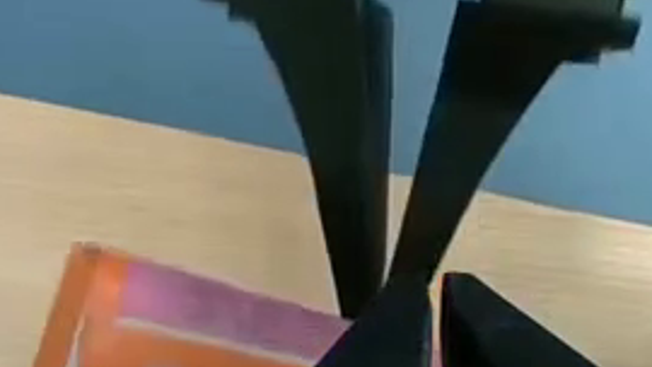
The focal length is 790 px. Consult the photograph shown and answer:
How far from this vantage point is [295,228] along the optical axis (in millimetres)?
260

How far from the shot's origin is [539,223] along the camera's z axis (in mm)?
287

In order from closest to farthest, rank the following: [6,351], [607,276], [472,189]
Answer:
[472,189]
[6,351]
[607,276]

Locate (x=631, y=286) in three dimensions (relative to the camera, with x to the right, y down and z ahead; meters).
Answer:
(0.114, 0.038, 0.288)

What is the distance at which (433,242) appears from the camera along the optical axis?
0.483ft

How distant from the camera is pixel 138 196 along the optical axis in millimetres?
249

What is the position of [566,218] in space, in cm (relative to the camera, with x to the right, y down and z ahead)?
(9.0, 1.3, 29.1)

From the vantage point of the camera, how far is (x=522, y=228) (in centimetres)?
28.4

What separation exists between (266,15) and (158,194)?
127 mm

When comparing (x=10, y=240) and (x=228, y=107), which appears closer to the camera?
(x=10, y=240)

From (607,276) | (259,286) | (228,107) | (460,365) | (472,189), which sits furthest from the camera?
(228,107)

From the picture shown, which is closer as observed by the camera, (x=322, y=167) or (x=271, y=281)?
(x=322, y=167)

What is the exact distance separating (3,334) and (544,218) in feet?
0.60

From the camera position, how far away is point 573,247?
288 mm

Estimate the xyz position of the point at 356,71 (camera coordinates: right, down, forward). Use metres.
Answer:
(0.005, -0.019, 0.138)

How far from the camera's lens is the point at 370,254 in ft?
0.50

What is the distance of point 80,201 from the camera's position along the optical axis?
0.24 metres

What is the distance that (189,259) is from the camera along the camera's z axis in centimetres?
24.7

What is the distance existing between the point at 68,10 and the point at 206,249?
124mm

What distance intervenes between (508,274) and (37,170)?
0.16 m

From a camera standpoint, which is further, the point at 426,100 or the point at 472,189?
the point at 426,100

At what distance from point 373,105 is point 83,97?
0.606 feet

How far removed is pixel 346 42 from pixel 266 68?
197 mm
